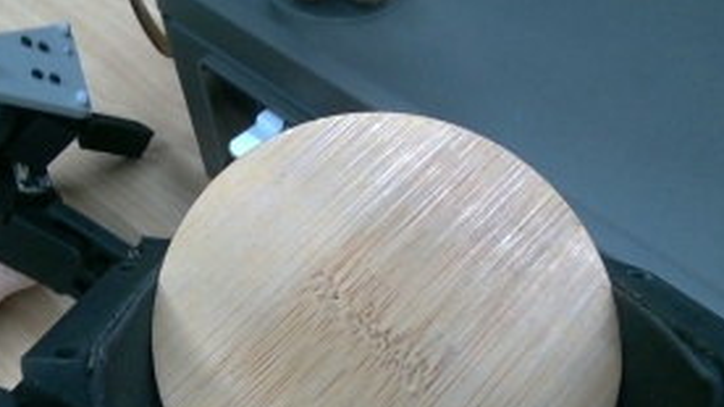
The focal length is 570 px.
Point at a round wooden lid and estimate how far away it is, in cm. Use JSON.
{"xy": [389, 321], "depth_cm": 7.9}
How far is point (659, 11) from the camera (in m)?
0.231
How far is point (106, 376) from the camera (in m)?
0.066
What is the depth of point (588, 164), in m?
0.193
